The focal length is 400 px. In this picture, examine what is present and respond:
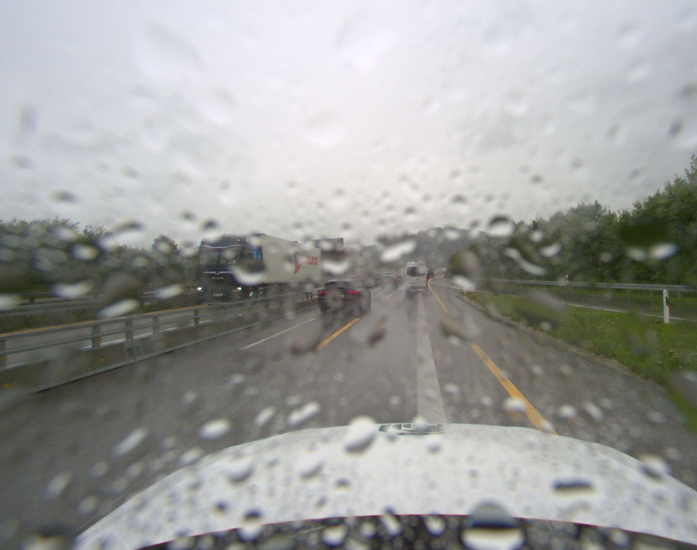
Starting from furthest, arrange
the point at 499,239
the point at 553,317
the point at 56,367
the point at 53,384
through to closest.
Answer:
the point at 499,239, the point at 553,317, the point at 56,367, the point at 53,384

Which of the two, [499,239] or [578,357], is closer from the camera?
[578,357]

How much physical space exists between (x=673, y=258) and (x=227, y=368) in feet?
86.9

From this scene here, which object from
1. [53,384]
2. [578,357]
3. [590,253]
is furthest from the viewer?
[590,253]

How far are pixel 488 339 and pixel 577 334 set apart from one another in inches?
78.3

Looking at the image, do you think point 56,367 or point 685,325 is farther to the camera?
point 685,325

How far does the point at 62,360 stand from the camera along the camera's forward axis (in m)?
6.90

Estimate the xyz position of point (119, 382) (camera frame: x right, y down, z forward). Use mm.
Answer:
(-4051, 1922, 7970)

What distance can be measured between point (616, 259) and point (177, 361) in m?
31.9

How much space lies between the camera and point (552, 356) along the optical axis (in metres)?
6.86

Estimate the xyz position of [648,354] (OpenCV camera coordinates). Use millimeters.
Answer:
(4993, 1303, 5955)

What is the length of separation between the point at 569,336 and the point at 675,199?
826 inches

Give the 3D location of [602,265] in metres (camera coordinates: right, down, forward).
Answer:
(21.62, -0.79, 30.90)

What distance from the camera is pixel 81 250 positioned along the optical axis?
50831mm

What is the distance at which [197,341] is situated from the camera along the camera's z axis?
10256mm

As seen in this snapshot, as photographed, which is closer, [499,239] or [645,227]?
[645,227]

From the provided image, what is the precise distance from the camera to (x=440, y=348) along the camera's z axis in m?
7.98

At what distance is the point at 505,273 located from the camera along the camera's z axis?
2196 inches

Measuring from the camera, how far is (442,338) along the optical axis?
928 centimetres

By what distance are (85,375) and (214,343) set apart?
335cm

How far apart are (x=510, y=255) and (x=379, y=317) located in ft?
148

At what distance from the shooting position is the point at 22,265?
44.6m

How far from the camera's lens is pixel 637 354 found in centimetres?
605
